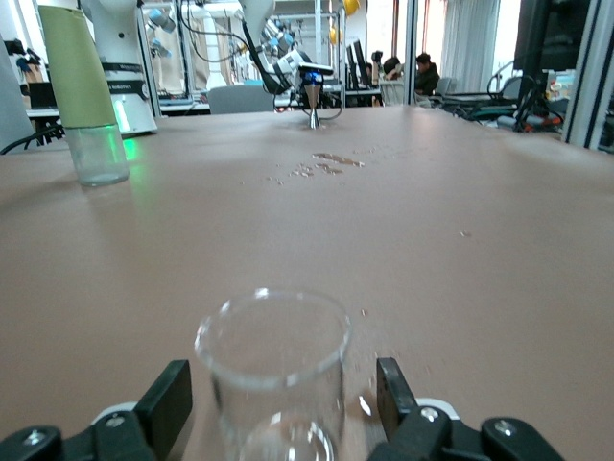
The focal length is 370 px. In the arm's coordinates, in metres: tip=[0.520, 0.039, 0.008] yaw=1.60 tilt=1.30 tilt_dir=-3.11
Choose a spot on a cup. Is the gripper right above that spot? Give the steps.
Cup: pixel (273, 370)
Going straight down, the gripper lands at: (286, 387)
Gap right in the image ~ -0.006 m
Gap up in the image ~ 0.018 m
Image right, in the arm's axes = (cos(yaw), sin(yaw)) = (cos(1.60), sin(1.60)) = (-0.029, 1.000)
Image up, in the arm's axes = (-sin(yaw), cos(yaw)) = (-1.000, -0.029)
Move = gap right * image right + gap up * image up = -0.006 * (-0.029, 1.000) + 0.018 * (-1.000, -0.029) = (-0.018, -0.007) m
Goal = tip + move = (0.520, 0.039) + (-0.018, -0.007) = (0.502, 0.032) m
Length of the move = sqrt((-0.018)**2 + (-0.007)**2) = 0.019 m
Lined up (within 0.02 m)? 0.019 < 0.02, so yes
